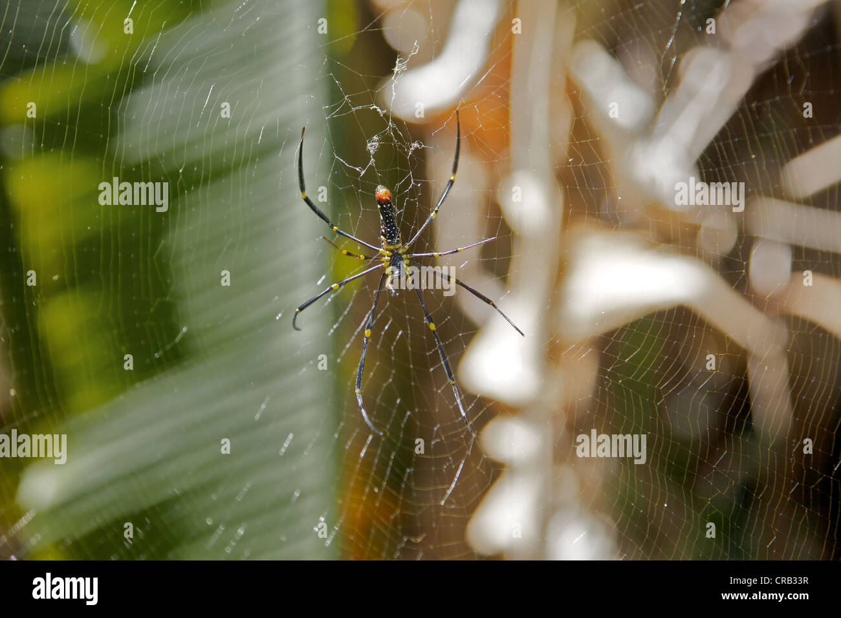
* **the spider at 393,265 camera distance:** 23.9 centimetres
* **distance camera to pixel 273,394:** 17.6 centimetres
* **lens-to-pixel 642,514 distance:** 21.7 centimetres
* **foreground pick, pixel 532,432 vs pixel 205,196:** Pixel 205,196
